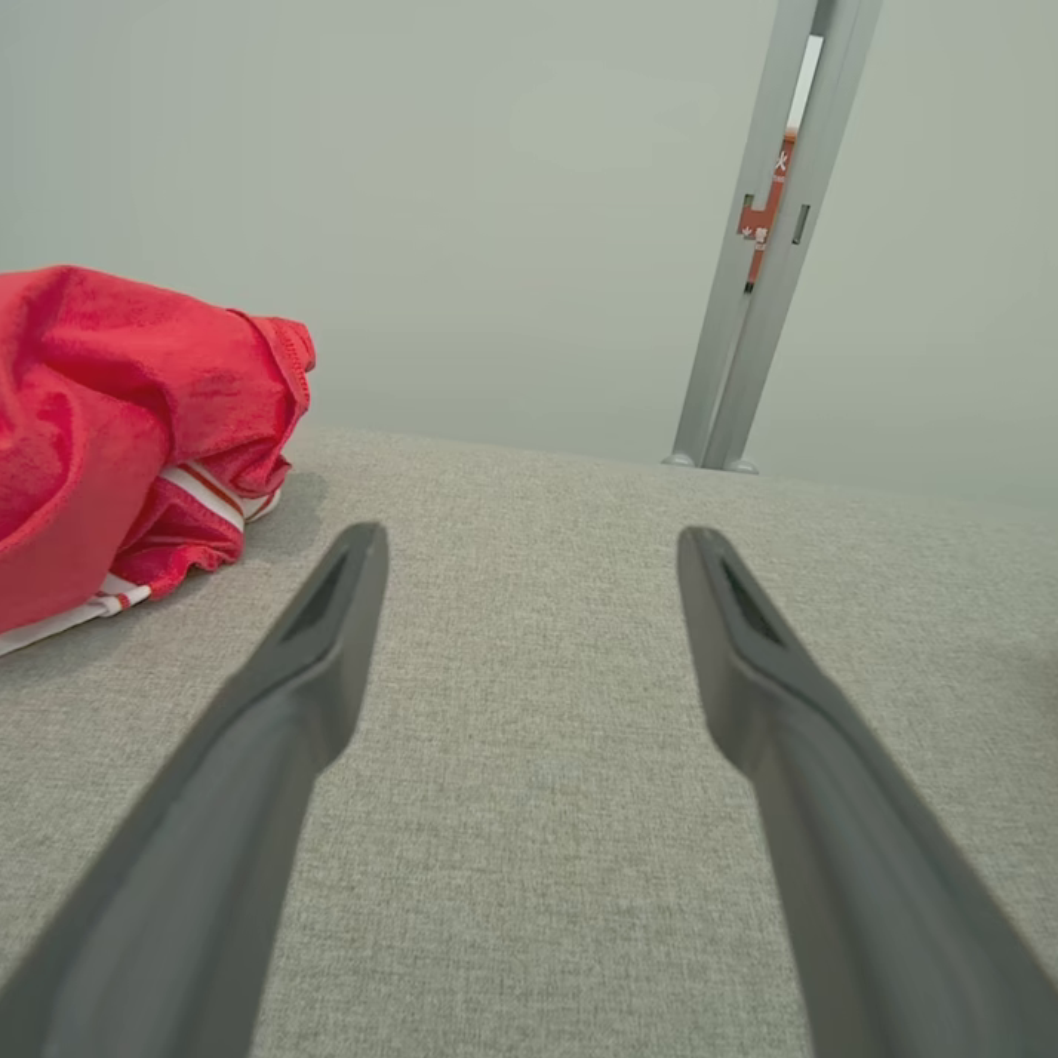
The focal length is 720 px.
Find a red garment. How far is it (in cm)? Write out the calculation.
Pixel: (125, 397)
Opposite edges: (17, 626), (106, 274)
Size in the image = √((106 - 17)² + (626 - 274)²) = 363 px
Real size ≈ 13.3 cm
Distance from the camera = focal length × real size / size in the image = 720 × 13.3 / 363 = 26.4 cm
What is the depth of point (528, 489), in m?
0.401
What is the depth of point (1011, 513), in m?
0.456
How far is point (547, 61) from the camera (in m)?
0.595
